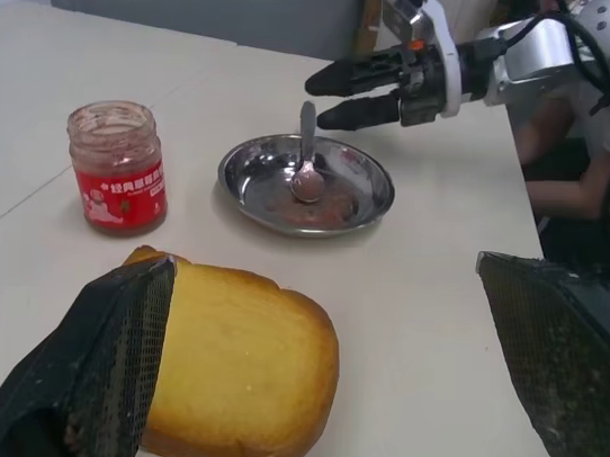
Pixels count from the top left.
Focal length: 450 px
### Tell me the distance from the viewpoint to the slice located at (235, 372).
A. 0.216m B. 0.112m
A

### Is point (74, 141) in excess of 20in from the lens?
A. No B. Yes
A

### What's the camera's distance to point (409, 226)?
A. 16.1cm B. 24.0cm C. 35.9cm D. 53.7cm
C

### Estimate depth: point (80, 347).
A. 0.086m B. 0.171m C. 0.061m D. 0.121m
C

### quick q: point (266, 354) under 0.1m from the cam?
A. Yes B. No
B

